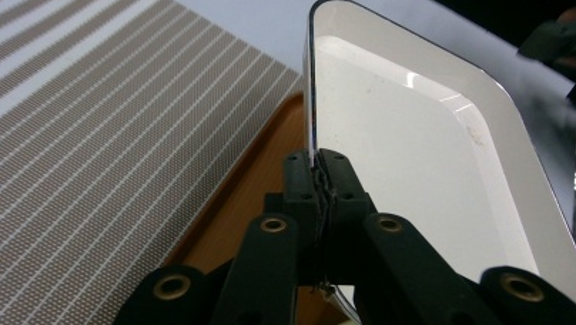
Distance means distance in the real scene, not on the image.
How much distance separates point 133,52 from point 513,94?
36.8cm

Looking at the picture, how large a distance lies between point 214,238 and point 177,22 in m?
0.185

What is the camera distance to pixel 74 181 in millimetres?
186

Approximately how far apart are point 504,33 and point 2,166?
492 mm

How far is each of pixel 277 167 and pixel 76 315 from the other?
14.4cm

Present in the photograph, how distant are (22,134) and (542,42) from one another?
31.4 cm

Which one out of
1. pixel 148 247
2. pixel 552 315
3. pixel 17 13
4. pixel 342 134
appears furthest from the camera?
pixel 17 13

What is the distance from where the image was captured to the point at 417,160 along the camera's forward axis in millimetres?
170

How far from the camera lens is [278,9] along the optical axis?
29.4cm

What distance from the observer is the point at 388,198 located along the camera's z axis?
0.150 meters

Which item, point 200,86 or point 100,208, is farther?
point 200,86

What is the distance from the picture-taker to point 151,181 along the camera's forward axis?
7.76 inches

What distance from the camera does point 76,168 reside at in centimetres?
18.9

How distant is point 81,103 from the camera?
0.208m

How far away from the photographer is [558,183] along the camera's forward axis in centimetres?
28.8

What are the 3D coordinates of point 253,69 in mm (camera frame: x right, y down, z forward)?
(-29, -77, 256)

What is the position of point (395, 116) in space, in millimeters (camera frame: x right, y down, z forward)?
(60, -26, 174)

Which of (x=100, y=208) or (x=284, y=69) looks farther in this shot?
(x=284, y=69)

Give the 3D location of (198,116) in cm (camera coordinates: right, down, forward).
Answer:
(-6.5, -3.4, 22.5)

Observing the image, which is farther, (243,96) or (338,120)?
(243,96)

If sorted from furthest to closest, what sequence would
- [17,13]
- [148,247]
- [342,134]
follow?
[17,13] → [148,247] → [342,134]

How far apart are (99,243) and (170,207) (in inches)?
1.71

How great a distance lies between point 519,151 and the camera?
195mm
